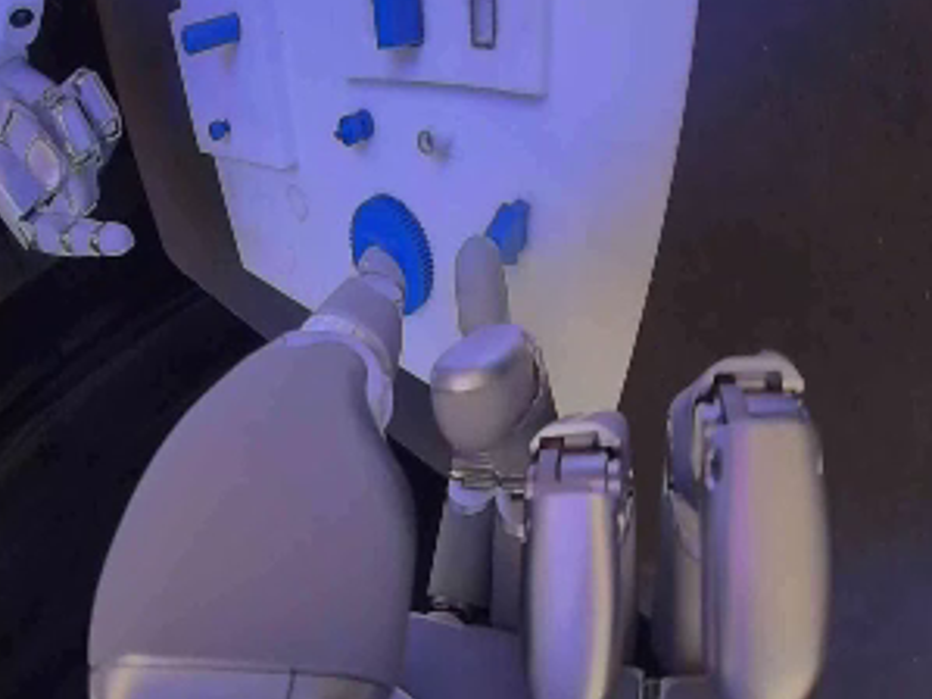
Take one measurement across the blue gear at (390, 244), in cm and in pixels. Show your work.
Actual span ≈ 5.7 cm
Opposite edges: (356, 210), (431, 285)
Apparent span = √((431 − 356)² + (285 − 210)²) = 106 px
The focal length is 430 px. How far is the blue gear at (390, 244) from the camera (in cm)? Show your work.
Distance from the camera = focal length × actual span ÷ apparent span = 430 × 5.7 ÷ 106 = 23.1 cm
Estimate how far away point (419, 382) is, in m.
0.313
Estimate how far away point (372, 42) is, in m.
0.181
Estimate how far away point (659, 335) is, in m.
0.166
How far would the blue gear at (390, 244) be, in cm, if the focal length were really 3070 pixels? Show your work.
Distance from the camera = focal length × actual span ÷ apparent span = 3070 × 5.7 ÷ 106 = 165.1 cm
